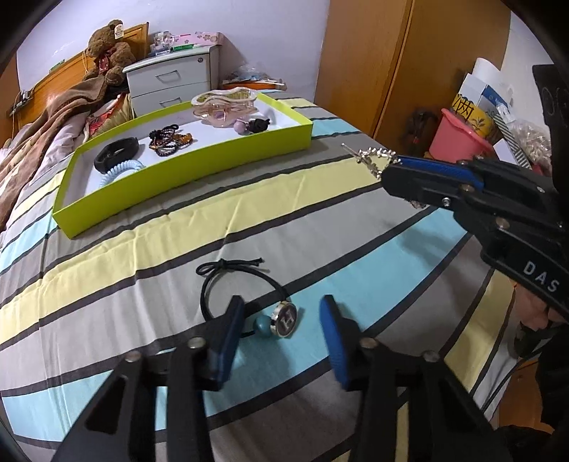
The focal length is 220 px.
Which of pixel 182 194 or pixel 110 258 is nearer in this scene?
pixel 110 258

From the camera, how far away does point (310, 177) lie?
200 millimetres

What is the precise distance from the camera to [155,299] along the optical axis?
4.75 inches

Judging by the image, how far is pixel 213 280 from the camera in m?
0.133

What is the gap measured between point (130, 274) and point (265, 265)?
0.097m

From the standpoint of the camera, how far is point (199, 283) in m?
0.131

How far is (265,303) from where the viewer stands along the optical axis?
12.8 cm

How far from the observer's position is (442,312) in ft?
0.425

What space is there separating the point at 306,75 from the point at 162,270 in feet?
4.879

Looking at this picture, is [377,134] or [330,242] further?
[377,134]

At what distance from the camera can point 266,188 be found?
0.606 ft

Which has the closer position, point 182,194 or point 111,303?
point 111,303

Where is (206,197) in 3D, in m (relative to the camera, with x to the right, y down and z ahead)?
(-0.063, -0.040, 0.174)

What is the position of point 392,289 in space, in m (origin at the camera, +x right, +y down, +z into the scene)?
(0.080, 0.032, 0.140)

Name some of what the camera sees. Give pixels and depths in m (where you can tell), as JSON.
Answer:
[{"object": "wooden wardrobe", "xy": [398, 64]}, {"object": "teal bead", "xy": [262, 324], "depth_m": 0.113}, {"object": "pink bucket", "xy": [459, 137]}, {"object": "lime-green tray", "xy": [199, 167], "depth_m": 0.175}]

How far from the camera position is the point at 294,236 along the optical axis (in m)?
0.158

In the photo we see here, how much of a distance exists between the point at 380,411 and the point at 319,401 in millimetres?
65

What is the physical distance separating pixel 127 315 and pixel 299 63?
1503mm
